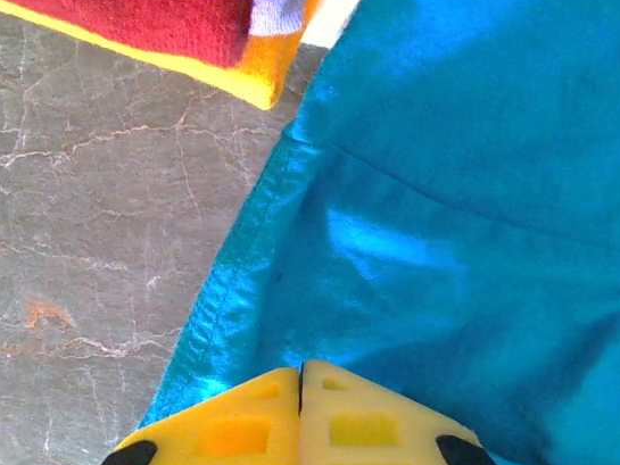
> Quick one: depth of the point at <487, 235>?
122 mm.
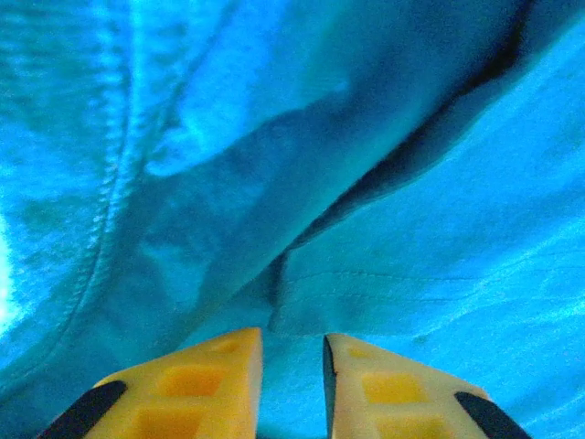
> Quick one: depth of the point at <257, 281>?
93 mm.
